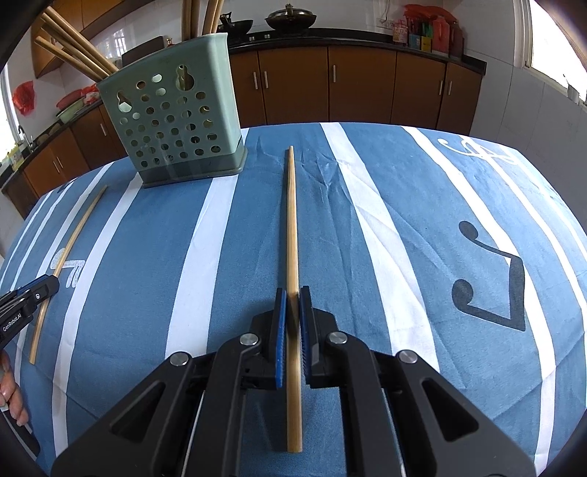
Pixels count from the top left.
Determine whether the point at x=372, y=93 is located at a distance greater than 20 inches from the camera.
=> Yes.
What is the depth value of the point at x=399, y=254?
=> 5.7 inches.
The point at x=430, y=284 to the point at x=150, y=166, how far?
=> 11.1 inches.
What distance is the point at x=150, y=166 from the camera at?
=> 8.1 inches.
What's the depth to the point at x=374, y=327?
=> 4.5 inches.
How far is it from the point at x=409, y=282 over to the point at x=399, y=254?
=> 0.9 inches.
